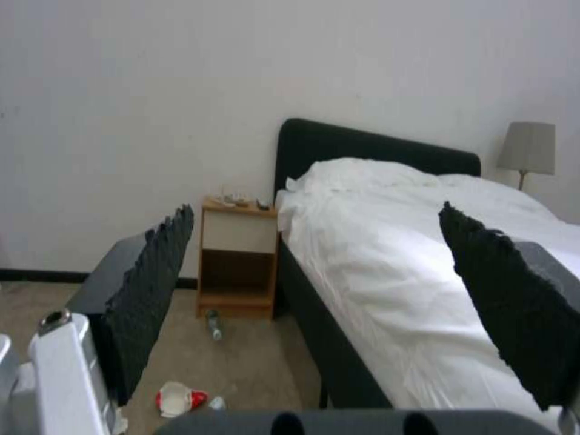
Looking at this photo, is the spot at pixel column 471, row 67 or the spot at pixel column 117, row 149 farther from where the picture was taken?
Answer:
The spot at pixel column 471, row 67.
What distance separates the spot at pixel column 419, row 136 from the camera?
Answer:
2.01 m.
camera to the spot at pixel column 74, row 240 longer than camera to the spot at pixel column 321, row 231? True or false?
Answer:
True.
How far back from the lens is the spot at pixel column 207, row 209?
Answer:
1.45 m.
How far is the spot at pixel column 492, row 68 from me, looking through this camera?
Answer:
2.00 m.
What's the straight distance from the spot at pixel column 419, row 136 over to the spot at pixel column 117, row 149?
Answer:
1.88 m.
